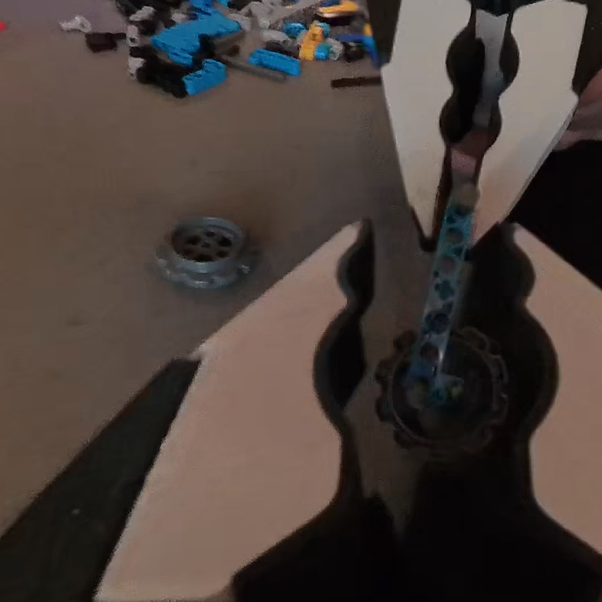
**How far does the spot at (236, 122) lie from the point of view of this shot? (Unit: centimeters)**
36.8 cm or so.

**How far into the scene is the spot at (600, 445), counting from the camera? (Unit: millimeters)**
Around 72 mm.

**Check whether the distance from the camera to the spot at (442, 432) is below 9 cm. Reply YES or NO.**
NO

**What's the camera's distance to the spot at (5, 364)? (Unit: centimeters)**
Roughly 25.1 cm.

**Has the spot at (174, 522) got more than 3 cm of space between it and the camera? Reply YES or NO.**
YES

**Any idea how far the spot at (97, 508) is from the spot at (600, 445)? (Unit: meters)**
Best guess: 0.060 m.

